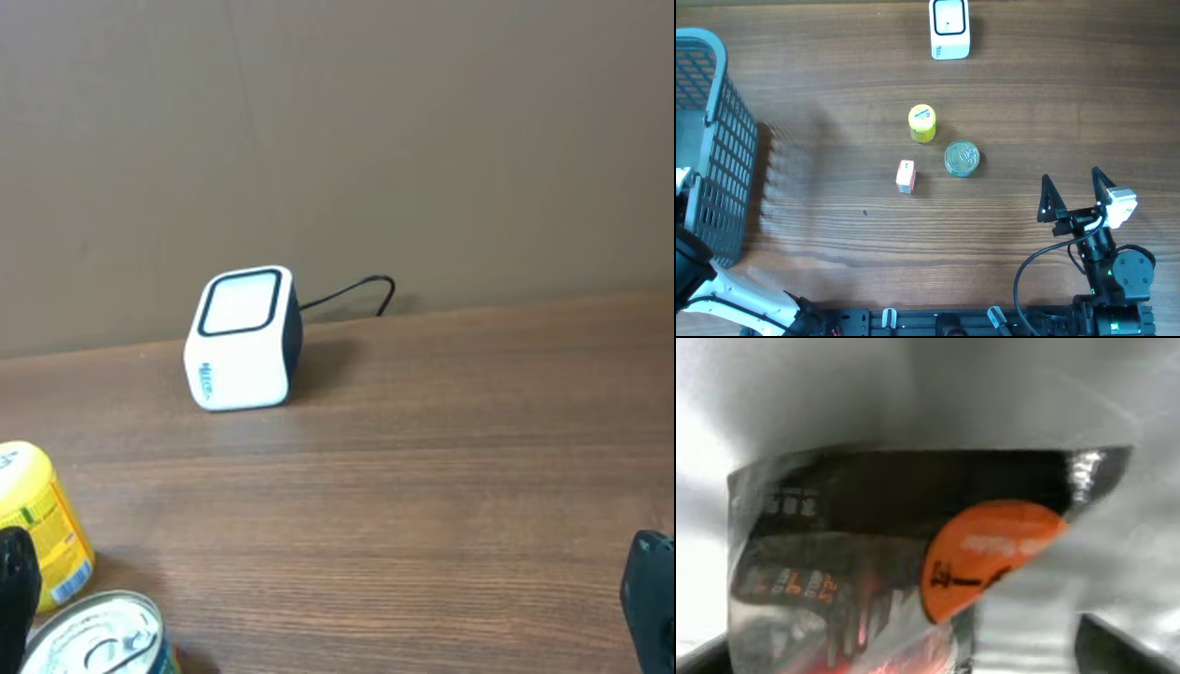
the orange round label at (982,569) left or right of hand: right
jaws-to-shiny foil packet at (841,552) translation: 1.5 centimetres to the left, 3.7 centimetres up, 1.6 centimetres back
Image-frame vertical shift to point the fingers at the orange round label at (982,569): up
